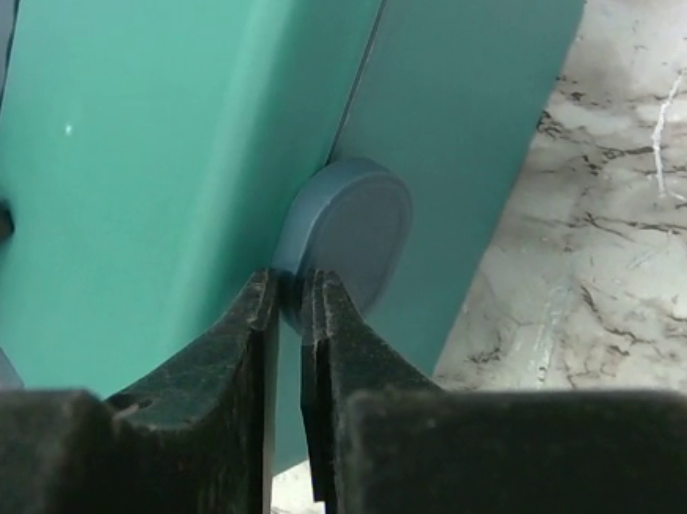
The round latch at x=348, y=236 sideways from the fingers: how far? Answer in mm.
13 mm to the right

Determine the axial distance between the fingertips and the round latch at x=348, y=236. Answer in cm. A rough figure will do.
~1 cm

